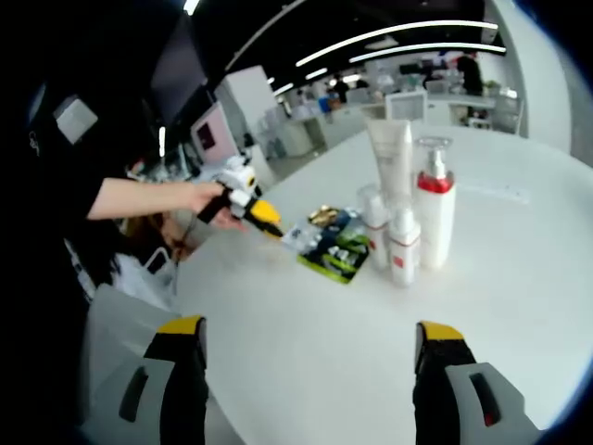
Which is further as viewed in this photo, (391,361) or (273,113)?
(273,113)

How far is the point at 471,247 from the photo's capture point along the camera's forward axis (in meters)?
0.22

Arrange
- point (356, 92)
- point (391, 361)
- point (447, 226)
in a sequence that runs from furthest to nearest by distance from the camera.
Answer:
point (356, 92) > point (447, 226) > point (391, 361)

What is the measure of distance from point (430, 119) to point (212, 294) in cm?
235.7

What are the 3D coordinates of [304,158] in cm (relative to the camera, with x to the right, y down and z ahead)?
(-6.6, -138.4, 350.5)

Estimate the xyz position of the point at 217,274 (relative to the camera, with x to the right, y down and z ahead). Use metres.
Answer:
(-0.200, 0.095, 0.396)

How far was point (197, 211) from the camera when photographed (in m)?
0.37

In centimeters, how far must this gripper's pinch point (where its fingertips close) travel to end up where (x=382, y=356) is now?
11.2

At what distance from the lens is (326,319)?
0.23 metres

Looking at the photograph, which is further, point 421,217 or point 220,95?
point 220,95

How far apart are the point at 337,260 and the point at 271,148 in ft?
14.02

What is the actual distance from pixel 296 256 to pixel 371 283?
149 millimetres

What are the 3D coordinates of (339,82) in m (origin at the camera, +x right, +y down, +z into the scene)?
(0.745, -3.517, 3.627)

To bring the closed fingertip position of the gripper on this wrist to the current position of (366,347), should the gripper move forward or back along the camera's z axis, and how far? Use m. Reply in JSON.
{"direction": "forward", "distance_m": 0.058}

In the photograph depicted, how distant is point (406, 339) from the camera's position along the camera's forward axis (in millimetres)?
173

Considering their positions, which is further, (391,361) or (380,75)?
(380,75)

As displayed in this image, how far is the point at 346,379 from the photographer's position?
0.536 feet

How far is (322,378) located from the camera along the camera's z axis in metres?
0.17

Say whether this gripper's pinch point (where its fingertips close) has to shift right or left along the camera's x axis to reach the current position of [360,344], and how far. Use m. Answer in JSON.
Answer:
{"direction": "right", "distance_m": 0.049}

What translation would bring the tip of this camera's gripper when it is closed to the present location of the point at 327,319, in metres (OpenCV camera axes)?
(0.014, 0.056, 0.106)

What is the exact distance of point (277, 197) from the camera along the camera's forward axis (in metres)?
0.60

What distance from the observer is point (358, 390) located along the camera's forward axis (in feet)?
0.49

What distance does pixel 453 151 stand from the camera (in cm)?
45.5

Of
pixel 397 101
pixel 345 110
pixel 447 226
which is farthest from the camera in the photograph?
pixel 345 110

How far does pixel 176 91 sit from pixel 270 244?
71.9cm

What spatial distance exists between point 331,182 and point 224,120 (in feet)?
1.48

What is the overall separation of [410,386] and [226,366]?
23.7cm
